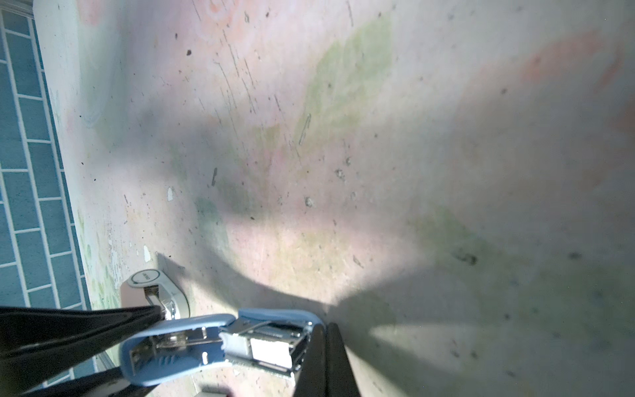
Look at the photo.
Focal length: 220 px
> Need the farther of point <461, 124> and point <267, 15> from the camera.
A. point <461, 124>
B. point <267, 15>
B. point <267, 15>
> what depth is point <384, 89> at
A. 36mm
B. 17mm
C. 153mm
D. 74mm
D. 74mm
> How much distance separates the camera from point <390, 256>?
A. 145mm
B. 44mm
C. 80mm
C. 80mm
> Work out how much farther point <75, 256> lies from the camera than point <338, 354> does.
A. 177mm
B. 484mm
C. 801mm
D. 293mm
B. 484mm
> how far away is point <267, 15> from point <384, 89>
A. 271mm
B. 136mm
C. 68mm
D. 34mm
C. 68mm
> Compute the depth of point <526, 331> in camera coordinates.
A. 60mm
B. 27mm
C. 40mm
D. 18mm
A. 60mm
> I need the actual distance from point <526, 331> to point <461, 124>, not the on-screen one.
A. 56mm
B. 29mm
A. 56mm
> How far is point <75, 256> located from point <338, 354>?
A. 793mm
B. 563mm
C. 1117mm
A. 793mm
